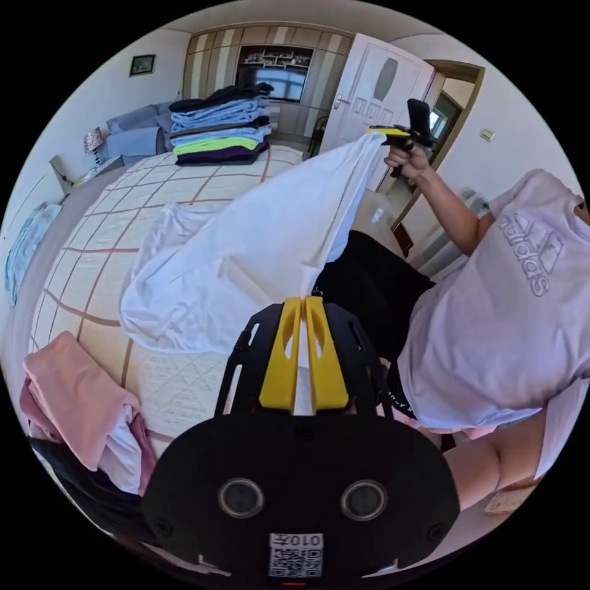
(1) How far does the camera sit from pixel x=436, y=375 (metres)? Number only.
Solution: 0.222
(2) More than 0.3 m between the camera and pixel x=180, y=401? Yes or no?
Solution: No.
(3) Verify: pixel x=433, y=382 has smaller depth from the camera than pixel x=404, y=188. Yes or no?
Solution: Yes.
(4) So is pixel x=378, y=249 further from the camera than 0.62 m, would you say? Yes or no?
Solution: No.
